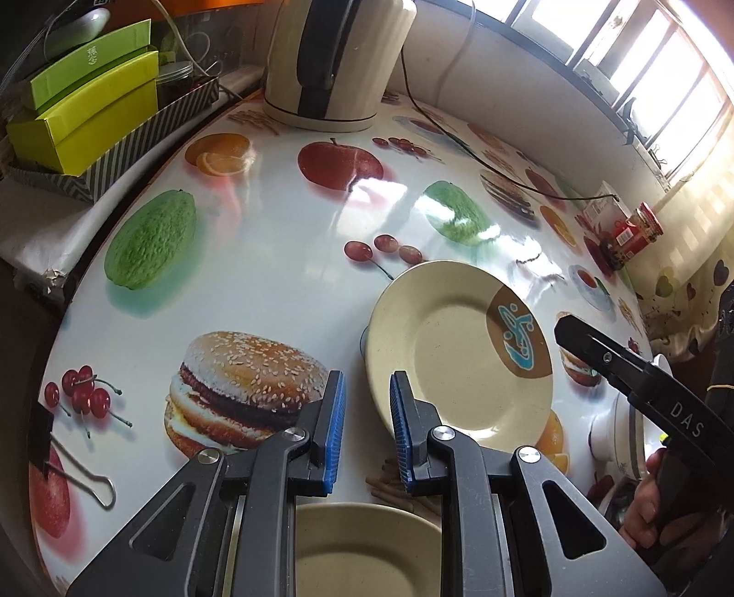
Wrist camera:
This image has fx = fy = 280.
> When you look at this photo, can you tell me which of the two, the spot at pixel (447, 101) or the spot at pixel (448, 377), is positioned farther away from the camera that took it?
the spot at pixel (447, 101)
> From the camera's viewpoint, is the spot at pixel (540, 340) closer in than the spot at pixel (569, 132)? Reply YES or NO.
YES
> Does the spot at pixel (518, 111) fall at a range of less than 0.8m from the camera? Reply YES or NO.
YES
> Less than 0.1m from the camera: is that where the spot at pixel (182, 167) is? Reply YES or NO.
NO
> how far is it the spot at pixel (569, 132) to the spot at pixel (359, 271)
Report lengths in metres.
approx. 0.556m
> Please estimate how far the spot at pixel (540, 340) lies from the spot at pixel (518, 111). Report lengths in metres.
approx. 0.463m
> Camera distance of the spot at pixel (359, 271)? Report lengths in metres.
approx. 0.193m
